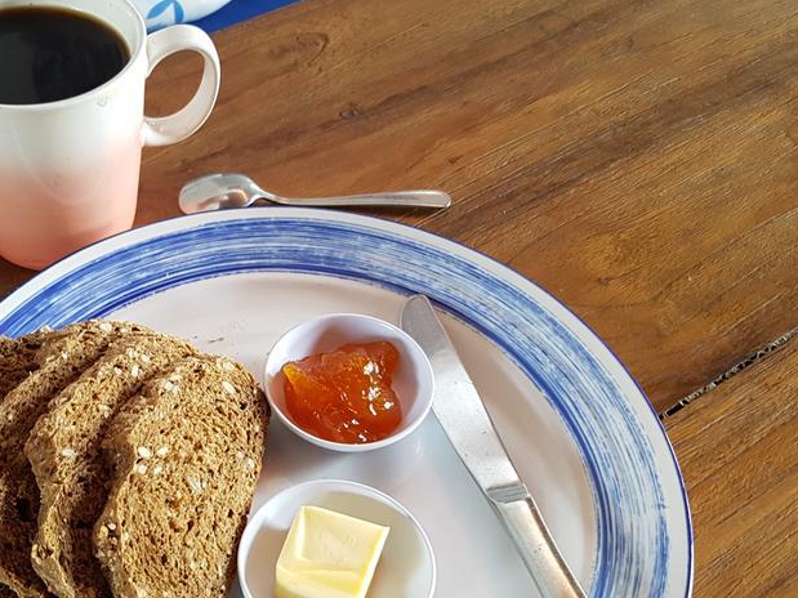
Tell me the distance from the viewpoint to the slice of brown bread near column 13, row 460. 0.401 m
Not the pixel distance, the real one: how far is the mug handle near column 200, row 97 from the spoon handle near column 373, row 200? 0.085 m
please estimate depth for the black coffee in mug 0.468 m
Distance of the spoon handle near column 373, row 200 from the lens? 0.526 m
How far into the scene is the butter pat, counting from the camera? 0.404 m
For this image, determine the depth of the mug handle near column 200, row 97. 0.496 m
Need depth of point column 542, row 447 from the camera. 0.451 m
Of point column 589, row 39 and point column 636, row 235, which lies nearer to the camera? point column 636, row 235
